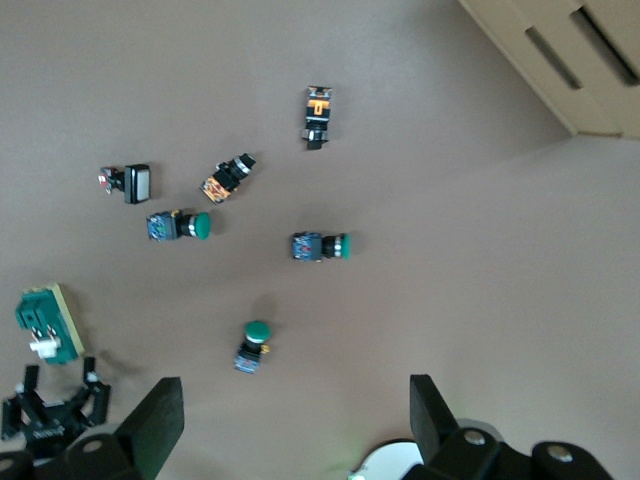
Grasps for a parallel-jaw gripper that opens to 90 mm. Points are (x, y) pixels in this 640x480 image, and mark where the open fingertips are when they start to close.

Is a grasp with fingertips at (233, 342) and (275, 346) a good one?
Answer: Yes

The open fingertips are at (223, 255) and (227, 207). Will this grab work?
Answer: No

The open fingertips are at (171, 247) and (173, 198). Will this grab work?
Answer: Yes

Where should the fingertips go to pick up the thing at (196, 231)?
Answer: [[178, 202], [183, 241]]

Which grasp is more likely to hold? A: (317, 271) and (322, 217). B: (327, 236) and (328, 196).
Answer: A

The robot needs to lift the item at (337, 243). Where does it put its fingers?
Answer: [[321, 225], [321, 264]]

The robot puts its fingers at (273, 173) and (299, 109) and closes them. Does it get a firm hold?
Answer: No

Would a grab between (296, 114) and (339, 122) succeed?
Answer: Yes

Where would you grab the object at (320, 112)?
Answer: [[299, 117], [336, 121]]

